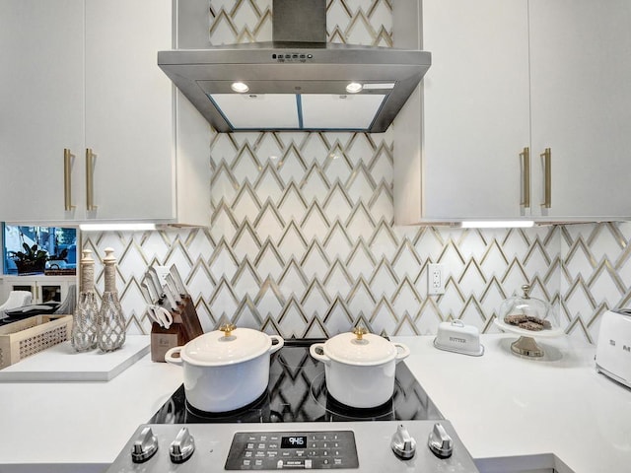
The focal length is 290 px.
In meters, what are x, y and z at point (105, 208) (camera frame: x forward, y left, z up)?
(0.91, 0.67, 0.09)

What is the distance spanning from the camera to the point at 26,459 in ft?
1.97

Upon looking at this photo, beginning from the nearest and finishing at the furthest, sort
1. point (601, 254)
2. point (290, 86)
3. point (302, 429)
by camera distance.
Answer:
1. point (302, 429)
2. point (290, 86)
3. point (601, 254)

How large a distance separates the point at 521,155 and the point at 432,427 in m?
0.86

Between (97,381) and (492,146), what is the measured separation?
1.48m

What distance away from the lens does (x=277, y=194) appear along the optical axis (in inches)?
49.4

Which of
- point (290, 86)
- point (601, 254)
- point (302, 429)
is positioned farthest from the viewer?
point (601, 254)

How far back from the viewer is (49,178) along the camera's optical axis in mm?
929

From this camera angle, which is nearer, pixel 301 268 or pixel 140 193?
pixel 140 193

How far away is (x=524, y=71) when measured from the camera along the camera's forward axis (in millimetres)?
934

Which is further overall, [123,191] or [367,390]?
[123,191]

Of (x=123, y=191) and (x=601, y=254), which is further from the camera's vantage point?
(x=601, y=254)

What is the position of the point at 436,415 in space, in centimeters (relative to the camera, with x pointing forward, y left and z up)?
(73, -31, -46)

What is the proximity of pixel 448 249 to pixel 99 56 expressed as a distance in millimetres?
1473

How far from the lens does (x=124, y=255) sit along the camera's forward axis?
1244mm

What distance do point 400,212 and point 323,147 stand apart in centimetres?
43

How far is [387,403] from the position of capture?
793mm

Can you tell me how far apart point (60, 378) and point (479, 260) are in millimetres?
1626

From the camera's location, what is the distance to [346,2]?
3.96 ft

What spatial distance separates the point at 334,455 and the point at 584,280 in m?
1.25

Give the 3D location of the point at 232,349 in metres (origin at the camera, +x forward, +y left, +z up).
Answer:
(0.76, 0.22, -0.30)

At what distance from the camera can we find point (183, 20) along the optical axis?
37.5 inches

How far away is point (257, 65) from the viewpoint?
2.57ft
